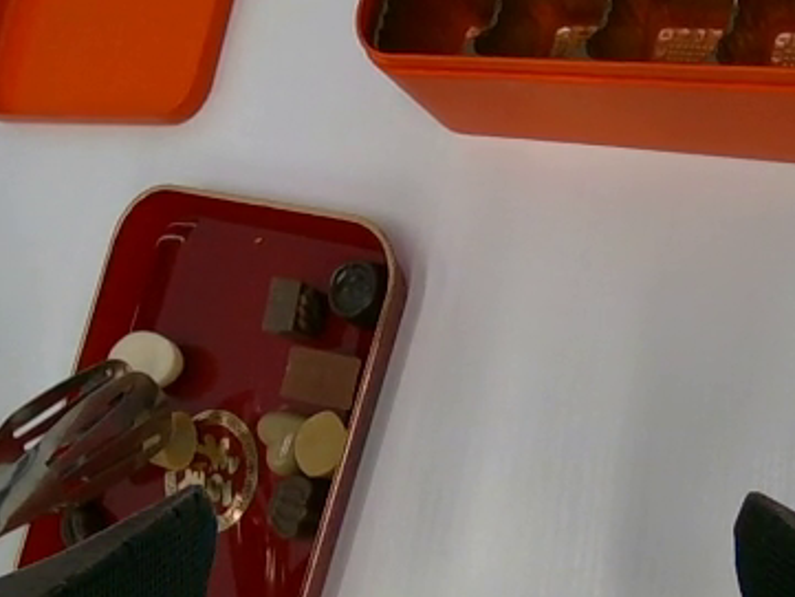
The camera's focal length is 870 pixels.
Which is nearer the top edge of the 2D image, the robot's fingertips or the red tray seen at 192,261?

The red tray seen at 192,261

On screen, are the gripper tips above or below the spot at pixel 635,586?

Above

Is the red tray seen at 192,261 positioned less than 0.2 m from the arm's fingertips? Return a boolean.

False

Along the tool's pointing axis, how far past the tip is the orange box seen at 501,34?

0.222 m

